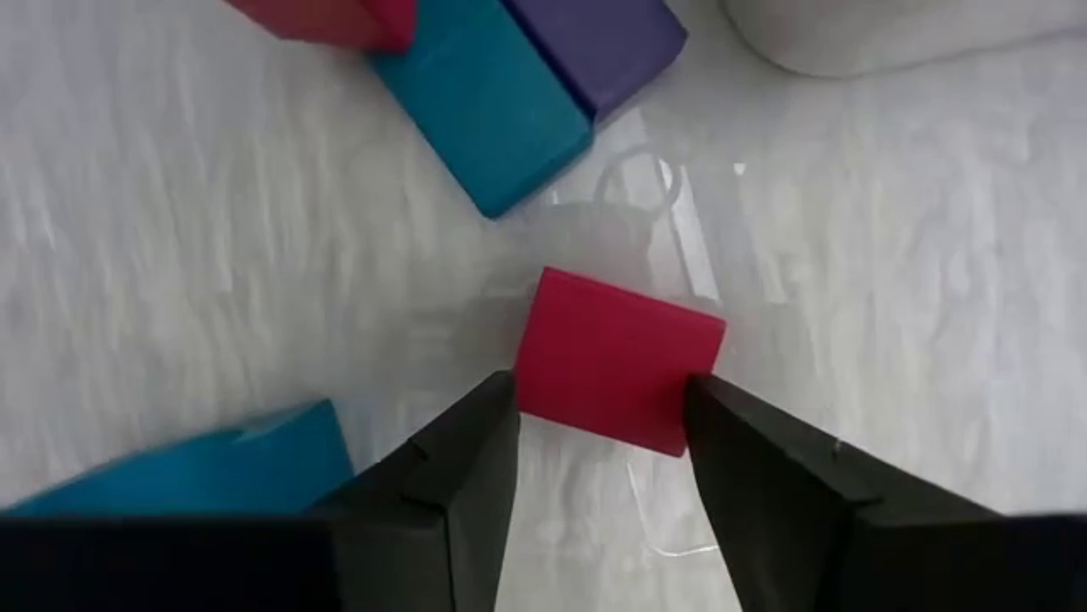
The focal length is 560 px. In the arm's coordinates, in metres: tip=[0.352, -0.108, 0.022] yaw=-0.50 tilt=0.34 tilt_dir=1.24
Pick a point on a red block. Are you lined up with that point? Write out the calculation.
Red block: at (617, 359)
Going straight down, the gripper lands at: (595, 399)
Gap right in the picture ≈ 0.004 m
Gap up in the picture ≈ 0.008 m
Picture right, in the arm's axes = (cos(yaw), sin(yaw)) = (cos(-0.50), sin(-0.50)) = (0.878, -0.479)
Picture up, in the arm's axes = (-sin(yaw), cos(yaw)) = (0.479, 0.878)
Move = gap right * picture right + gap up * picture up = 0.004 * (0.878, -0.479) + 0.008 * (0.479, 0.878) = (0.007, 0.005) m
New position = tip + move = (0.352, -0.108) + (0.007, 0.005) = (0.359, -0.103) m
Distance to move = sqrt(0.007^2 + 0.005^2) = 0.009 m
Lined up (within 0.02 m)? 0.009 < 0.02, so yes
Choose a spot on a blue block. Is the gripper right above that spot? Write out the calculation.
Blue block: at (484, 102)
Going straight down, the gripper lands at: (595, 399)
Gap right in the picture ≈ -0.023 m
Gap up in the picture ≈ 0.060 m
Picture right, in the arm's axes = (cos(yaw), sin(yaw)) = (cos(-0.50), sin(-0.50)) = (0.878, -0.479)
Picture up, in the arm's axes = (-sin(yaw), cos(yaw)) = (0.479, 0.878)
Move = gap right * picture right + gap up * picture up = -0.023 * (0.878, -0.479) + 0.060 * (0.479, 0.878) = (0.009, 0.064) m
New position = tip + move = (0.352, -0.108) + (0.009, 0.064) = (0.361, -0.044) m
Distance to move = sqrt(0.009^2 + 0.064^2) = 0.065 m
Lined up (within 0.02 m)? 0.065 >= 0.02, so no
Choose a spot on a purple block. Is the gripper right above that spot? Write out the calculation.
Purple block: at (595, 38)
Going straight down, the gripper lands at: (595, 399)
Gap right in the picture ≈ 0.000 m
Gap up in the picture ≈ 0.073 m
Picture right, in the arm's axes = (cos(yaw), sin(yaw)) = (cos(-0.50), sin(-0.50)) = (0.878, -0.479)
Picture up, in the arm's axes = (-sin(yaw), cos(yaw)) = (0.479, 0.878)
Move = gap right * picture right + gap up * picture up = 0.000 * (0.878, -0.479) + 0.073 * (0.479, 0.878) = (0.035, 0.064) m
New position = tip + move = (0.352, -0.108) + (0.035, 0.064) = (0.387, -0.044) m
Distance to move = sqrt(0.035^2 + 0.064^2) = 0.073 m
Lined up (within 0.02 m)? 0.073 >= 0.02, so no
